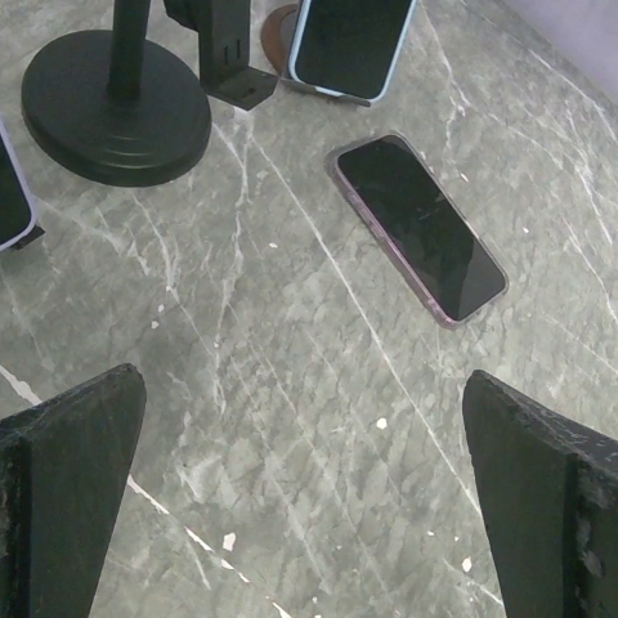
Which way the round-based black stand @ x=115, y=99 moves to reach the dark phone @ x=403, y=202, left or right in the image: right.
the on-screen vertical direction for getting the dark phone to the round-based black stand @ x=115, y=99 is up
